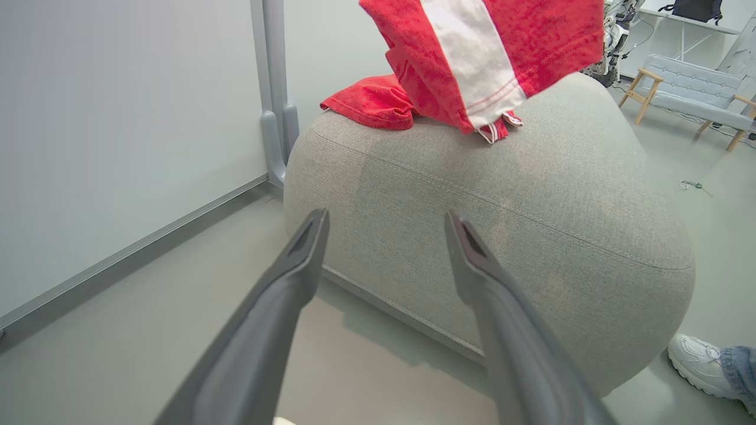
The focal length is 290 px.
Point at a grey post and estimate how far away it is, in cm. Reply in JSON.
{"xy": [272, 89], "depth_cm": 64.3}
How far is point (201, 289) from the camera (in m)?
0.533
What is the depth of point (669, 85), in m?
1.653
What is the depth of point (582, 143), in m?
0.406
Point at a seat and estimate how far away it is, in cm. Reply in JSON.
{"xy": [485, 224], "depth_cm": 32.3}
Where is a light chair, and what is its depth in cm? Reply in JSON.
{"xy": [685, 98], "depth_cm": 159.4}
